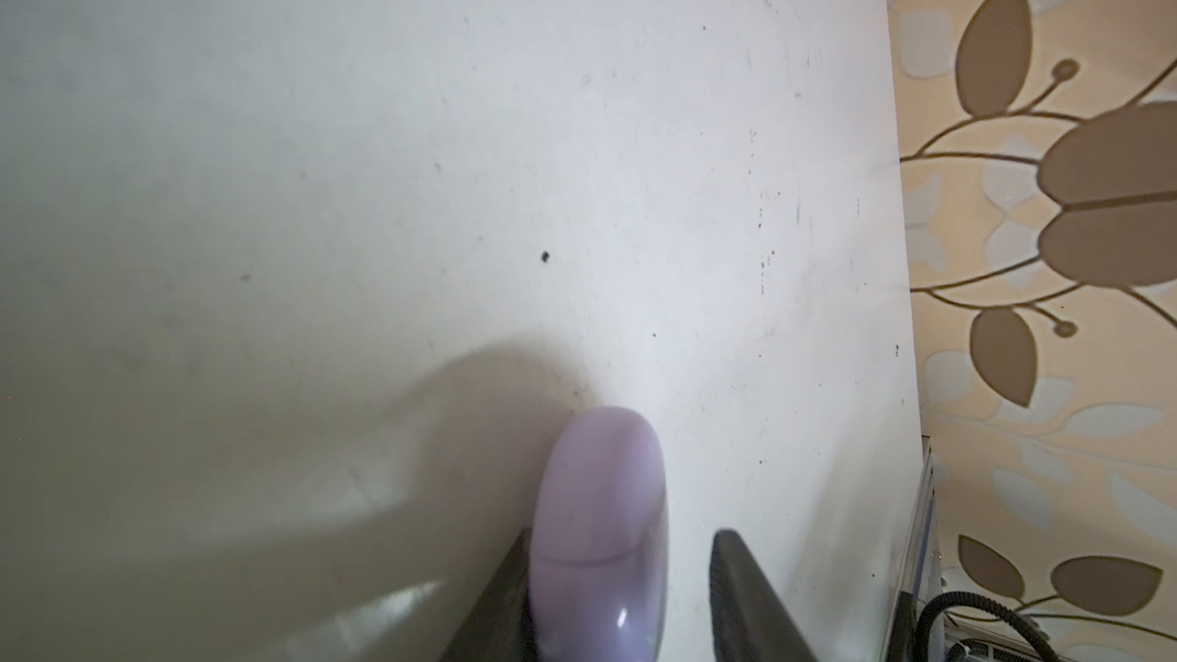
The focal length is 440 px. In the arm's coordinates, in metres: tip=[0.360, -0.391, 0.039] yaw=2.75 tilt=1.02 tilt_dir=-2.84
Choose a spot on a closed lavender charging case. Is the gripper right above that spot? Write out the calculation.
Closed lavender charging case: at (596, 548)
Where the gripper would land: (576, 533)
Error right in the image ≈ -0.021 m, after correcting for the viewing angle (in raw pixels, the point is right of the landing spot)
Error up in the image ≈ 0.009 m, after correcting for the viewing angle (in raw pixels, the point is below the landing spot)
Image right, in the arm's axes = (cos(yaw), sin(yaw)) = (cos(2.75), sin(2.75)) = (-0.924, 0.382)
Image up, in the arm's axes = (-sin(yaw), cos(yaw)) = (-0.382, -0.924)
Move = error right × image right + error up × image up = -0.021 × (-0.924, 0.382) + 0.009 × (-0.382, -0.924) = (0.016, -0.016) m
Target = tip + move = (0.360, -0.391) + (0.016, -0.016) = (0.376, -0.407) m
Length of the move = √(0.016² + (-0.016)²) = 0.023 m
Lined up (within 0.02 m)? 0.023 ≥ 0.02, so no
